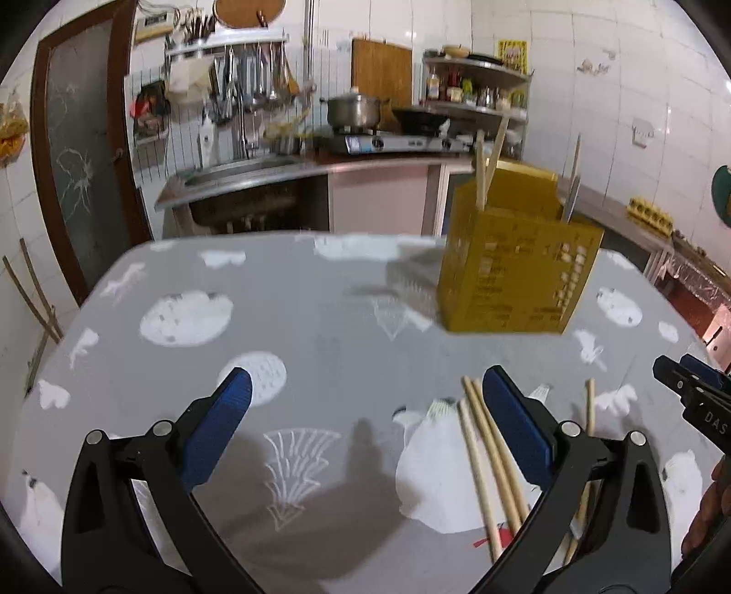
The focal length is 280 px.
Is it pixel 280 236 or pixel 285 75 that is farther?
pixel 285 75

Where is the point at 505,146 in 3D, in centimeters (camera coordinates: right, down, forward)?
(95.1, -98.2, 157.2)

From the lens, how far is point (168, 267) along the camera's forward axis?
34.5 cm

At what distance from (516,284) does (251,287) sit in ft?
0.955

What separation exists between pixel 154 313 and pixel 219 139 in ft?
3.991

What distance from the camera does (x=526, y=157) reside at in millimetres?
1579

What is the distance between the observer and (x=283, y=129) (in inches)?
47.67

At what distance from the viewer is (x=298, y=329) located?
0.269 meters

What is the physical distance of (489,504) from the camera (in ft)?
0.443

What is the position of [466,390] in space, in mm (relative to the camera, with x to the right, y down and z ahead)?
(85, 83, 217)

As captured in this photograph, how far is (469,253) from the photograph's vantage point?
0.227m

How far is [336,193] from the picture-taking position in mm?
1042

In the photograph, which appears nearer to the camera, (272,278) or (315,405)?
(315,405)

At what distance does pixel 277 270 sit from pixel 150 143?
1266mm

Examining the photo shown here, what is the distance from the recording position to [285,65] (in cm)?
102.4

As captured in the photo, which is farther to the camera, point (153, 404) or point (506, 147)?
point (506, 147)

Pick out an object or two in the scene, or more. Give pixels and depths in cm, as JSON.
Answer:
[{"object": "grey patterned table", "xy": [320, 319], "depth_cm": 28.2}, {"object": "sink counter", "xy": [256, 173], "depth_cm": 86.5}, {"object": "yellow perforated utensil holder", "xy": [516, 269], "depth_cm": 23.1}, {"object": "pot", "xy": [354, 111], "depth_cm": 104.6}]

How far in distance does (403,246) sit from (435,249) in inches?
1.81
